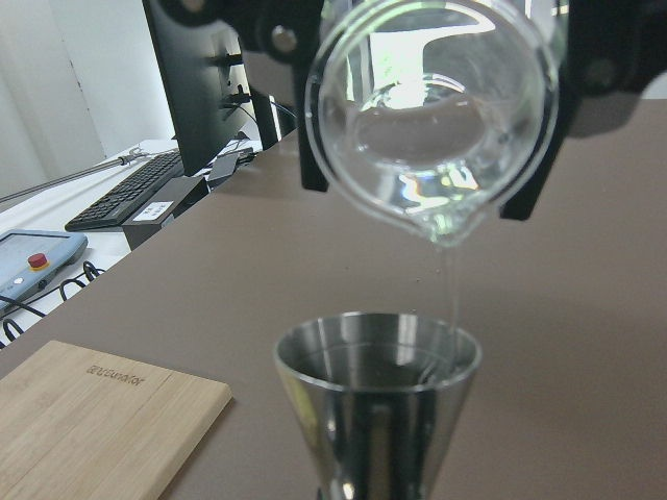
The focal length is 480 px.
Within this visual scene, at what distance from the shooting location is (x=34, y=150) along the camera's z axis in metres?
2.295

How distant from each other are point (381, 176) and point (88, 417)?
16.81 inches

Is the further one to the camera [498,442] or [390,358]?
[498,442]

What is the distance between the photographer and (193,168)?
35.78 inches

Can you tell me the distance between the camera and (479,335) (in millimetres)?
488

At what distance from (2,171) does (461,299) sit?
2.567 metres

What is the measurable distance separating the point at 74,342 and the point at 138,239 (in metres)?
0.390

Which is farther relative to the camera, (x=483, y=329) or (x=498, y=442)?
(x=483, y=329)

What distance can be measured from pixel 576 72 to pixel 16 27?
2.497 m

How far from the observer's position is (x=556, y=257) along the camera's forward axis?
1.932 feet

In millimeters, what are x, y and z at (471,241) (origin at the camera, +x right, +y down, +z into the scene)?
(183, -15, 645)

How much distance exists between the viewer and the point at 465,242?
25.37 inches

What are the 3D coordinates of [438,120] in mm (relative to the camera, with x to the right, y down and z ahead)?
(23, -30, 108)

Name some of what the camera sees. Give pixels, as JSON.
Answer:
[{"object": "colourless clear beaker", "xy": [433, 114]}, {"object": "mirror-silver jigger", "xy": [377, 385]}]

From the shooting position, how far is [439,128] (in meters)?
0.108

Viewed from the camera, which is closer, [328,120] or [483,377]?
[328,120]

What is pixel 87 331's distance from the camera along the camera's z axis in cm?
57.3

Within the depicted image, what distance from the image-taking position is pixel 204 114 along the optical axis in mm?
950
